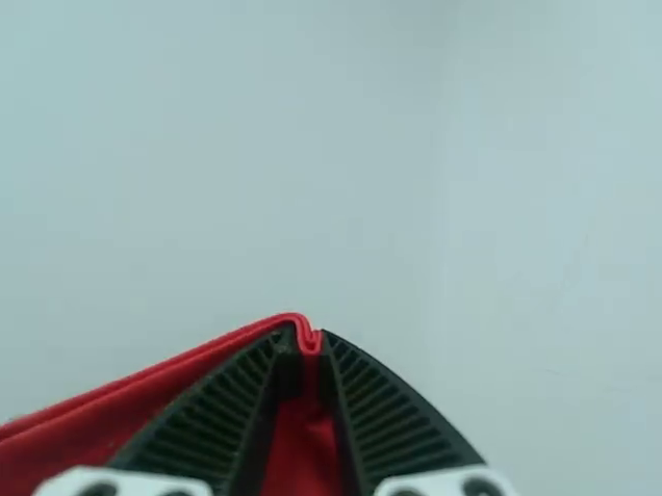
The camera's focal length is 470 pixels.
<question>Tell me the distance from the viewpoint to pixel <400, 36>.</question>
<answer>19.2 inches</answer>
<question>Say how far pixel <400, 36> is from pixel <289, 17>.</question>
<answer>4.5 inches</answer>
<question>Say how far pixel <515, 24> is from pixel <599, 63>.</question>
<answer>3.7 inches</answer>
